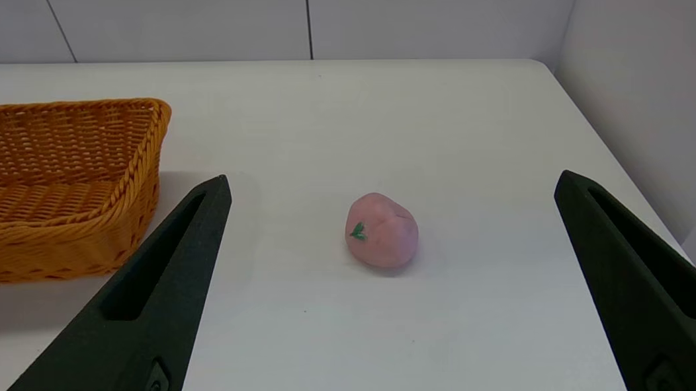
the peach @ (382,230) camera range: 12 inches.
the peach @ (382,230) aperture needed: 2 inches.
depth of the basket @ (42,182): 16 inches.
